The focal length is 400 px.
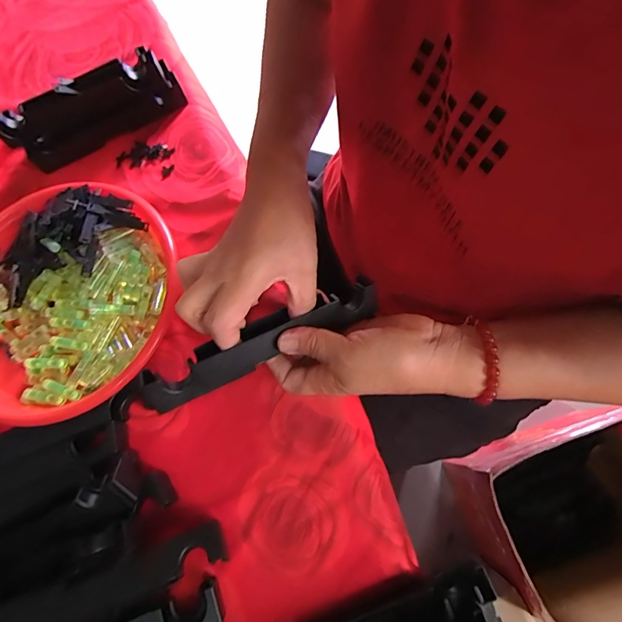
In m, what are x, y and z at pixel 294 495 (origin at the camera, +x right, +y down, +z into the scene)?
(-0.014, 0.161, 0.340)

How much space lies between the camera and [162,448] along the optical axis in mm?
370

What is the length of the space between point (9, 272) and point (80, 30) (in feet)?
1.275

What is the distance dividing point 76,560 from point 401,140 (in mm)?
392

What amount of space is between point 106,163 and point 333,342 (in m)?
0.385

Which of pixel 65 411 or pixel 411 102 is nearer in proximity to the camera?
pixel 411 102

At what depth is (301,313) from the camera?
0.313 meters

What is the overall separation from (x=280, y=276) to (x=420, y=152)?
0.127 metres

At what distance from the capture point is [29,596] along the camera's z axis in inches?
11.31

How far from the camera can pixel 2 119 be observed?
45.7 cm

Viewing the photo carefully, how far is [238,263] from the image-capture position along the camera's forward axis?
27.8 centimetres

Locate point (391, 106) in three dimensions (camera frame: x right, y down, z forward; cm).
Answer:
(5.2, -13.0, 25.8)

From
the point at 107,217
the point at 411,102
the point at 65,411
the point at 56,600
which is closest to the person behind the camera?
the point at 411,102

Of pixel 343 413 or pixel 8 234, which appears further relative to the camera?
pixel 8 234

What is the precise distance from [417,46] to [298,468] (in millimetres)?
318

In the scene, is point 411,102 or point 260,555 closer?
point 411,102

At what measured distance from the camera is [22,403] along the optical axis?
1.276ft

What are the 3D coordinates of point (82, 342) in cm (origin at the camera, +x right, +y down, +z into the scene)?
(-22.7, 3.1, 39.4)

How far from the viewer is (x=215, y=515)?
343 millimetres

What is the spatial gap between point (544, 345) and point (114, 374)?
367 millimetres

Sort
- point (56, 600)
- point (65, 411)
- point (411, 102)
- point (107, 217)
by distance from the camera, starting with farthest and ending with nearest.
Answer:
1. point (107, 217)
2. point (65, 411)
3. point (56, 600)
4. point (411, 102)

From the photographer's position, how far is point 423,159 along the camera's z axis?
27.1 cm

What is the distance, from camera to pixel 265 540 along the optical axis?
13.05 inches
